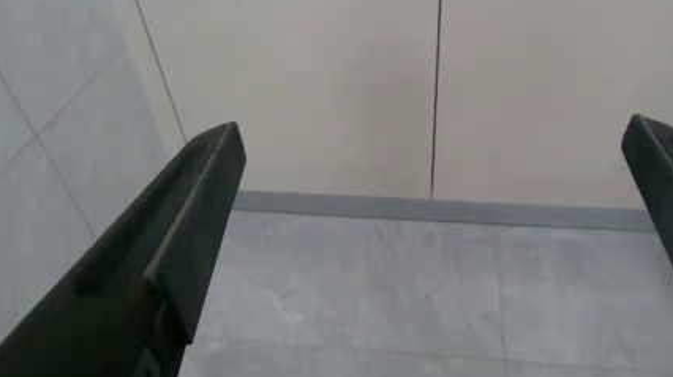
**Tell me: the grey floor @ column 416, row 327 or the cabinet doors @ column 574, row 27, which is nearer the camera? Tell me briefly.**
Should be the cabinet doors.

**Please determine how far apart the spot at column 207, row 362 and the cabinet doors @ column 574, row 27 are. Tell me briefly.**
Close to 28.7 in.

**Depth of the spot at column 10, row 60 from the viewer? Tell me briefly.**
Somewhere near 22.1 in.

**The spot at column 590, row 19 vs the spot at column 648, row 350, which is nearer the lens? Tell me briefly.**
The spot at column 590, row 19, it seems.

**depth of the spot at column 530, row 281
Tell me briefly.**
Looks like 34.6 in.

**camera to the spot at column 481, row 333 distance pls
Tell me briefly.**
32.6 in from the camera.

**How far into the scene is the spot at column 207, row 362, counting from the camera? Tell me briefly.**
Somewhere near 33.3 in.

